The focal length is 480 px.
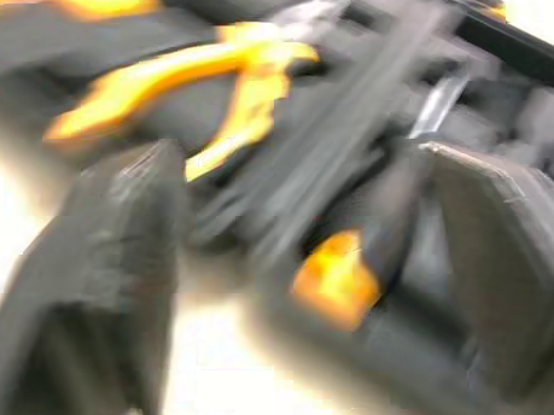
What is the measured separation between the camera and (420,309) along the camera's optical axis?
5.63 inches

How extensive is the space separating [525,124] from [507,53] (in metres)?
0.062

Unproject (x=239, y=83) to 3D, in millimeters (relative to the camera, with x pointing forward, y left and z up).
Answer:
(181, 14, 47)

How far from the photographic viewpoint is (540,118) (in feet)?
0.774

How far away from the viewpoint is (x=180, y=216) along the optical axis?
0.092m

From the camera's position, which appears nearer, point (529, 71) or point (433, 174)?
point (433, 174)

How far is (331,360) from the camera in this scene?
0.466 ft

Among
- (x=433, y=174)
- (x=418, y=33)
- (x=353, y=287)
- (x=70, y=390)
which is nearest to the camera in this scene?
(x=70, y=390)

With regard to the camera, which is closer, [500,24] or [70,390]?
[70,390]

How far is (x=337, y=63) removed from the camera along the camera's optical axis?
209 mm

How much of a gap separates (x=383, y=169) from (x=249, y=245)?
6.3cm

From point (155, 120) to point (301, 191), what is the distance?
55mm

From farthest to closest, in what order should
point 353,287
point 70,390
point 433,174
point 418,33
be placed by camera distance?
point 418,33, point 353,287, point 433,174, point 70,390

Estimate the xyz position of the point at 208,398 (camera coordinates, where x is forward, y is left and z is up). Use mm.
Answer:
(132, 19, -53)

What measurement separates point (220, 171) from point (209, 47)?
61mm

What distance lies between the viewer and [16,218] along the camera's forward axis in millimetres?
154

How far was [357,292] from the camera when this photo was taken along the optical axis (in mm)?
137

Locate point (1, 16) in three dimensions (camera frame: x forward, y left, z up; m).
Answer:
(0.167, 0.099, 0.069)

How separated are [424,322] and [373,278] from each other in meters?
0.021

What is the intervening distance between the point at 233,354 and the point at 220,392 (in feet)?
0.039

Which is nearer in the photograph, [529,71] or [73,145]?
[73,145]

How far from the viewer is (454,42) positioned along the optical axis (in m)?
0.263

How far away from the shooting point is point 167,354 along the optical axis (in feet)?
0.254
